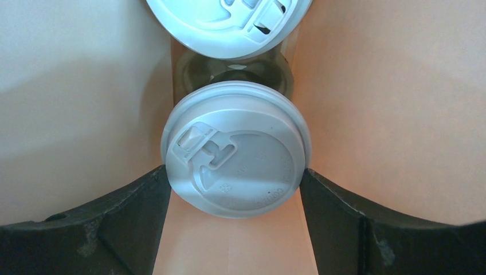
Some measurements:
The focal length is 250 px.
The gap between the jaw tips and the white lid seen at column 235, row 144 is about 3 centimeters.
